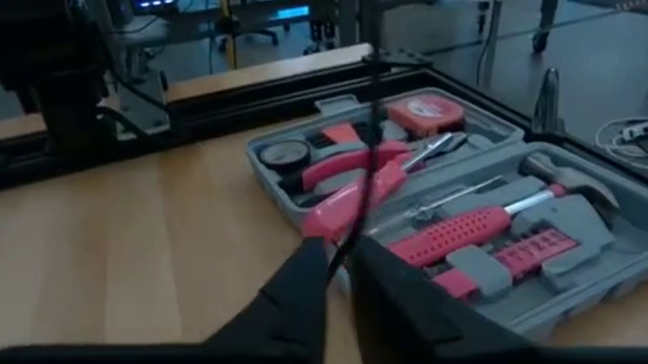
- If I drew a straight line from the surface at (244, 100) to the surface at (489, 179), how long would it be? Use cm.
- About 27.3 centimetres apart.
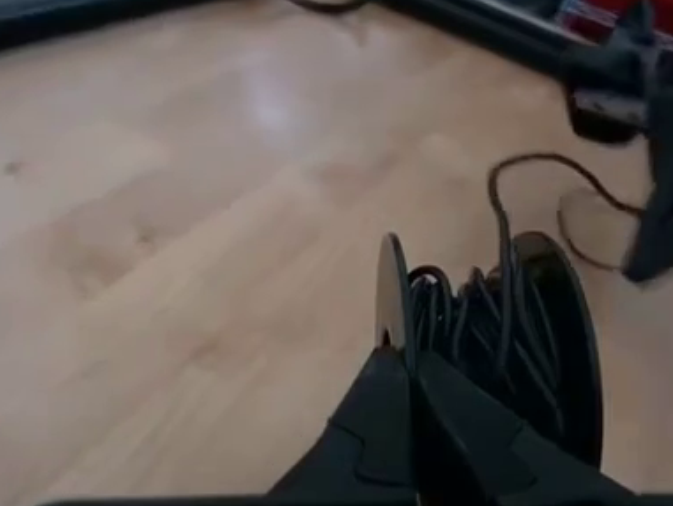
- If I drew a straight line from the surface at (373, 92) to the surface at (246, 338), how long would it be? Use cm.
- About 24.6 centimetres apart.
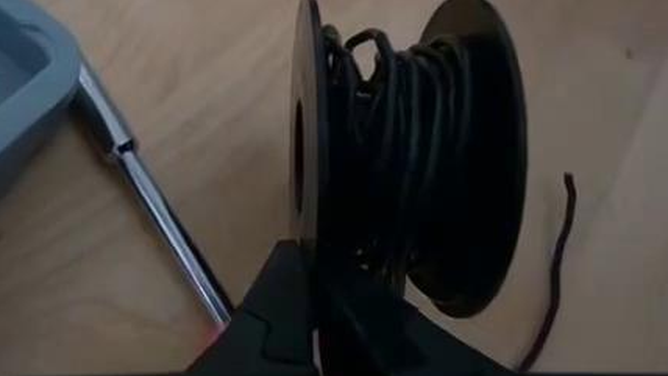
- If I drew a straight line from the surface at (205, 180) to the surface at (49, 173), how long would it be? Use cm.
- About 4.0 centimetres apart.
